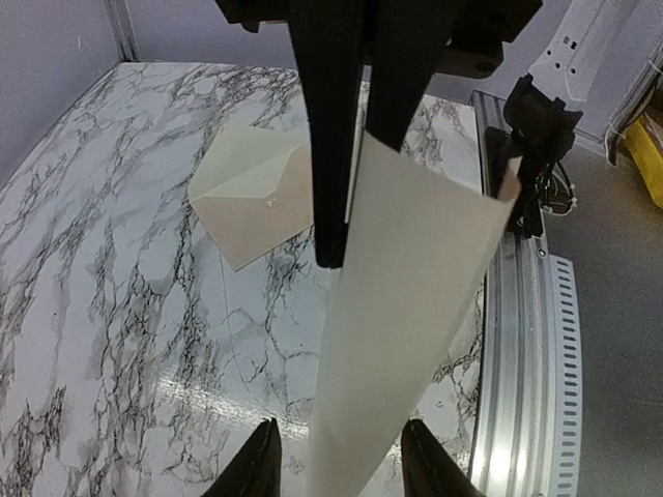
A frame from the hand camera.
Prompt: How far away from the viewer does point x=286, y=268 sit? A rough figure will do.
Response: approximately 34 cm

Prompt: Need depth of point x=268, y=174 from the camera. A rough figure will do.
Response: approximately 40 cm

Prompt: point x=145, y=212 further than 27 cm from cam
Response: yes

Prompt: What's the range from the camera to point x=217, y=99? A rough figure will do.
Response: approximately 48 cm

